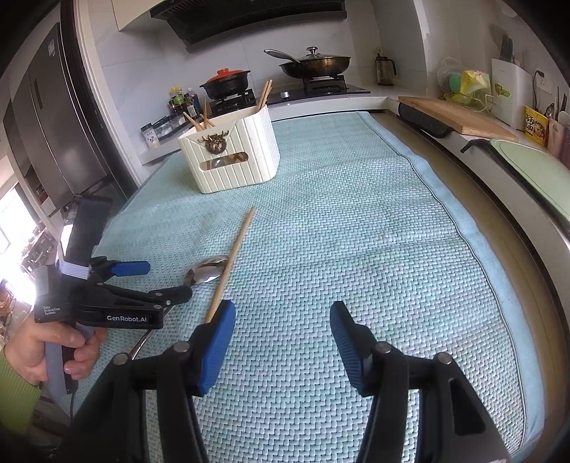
The range from the camera to the surface at (179,364) is 6.5 cm.
The range from the camera to the surface at (441,292) is 17.2 cm.
The range from the camera to the surface at (403,214) is 25.5 cm.
